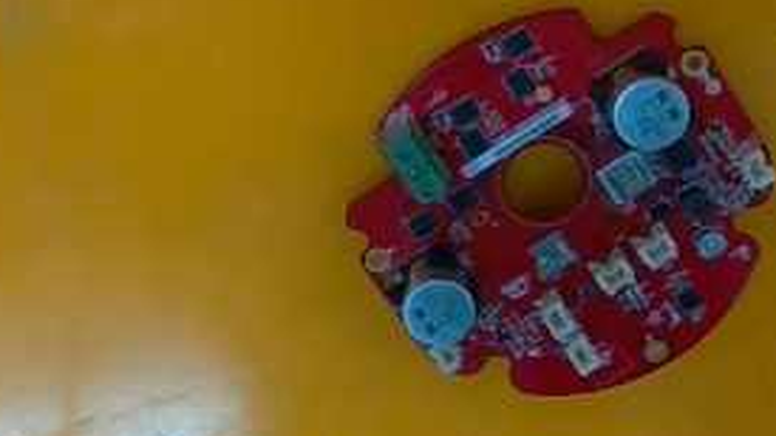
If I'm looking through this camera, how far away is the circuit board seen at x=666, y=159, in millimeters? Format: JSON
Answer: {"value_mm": 251}
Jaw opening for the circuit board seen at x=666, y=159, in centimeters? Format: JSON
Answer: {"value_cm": 8.9}
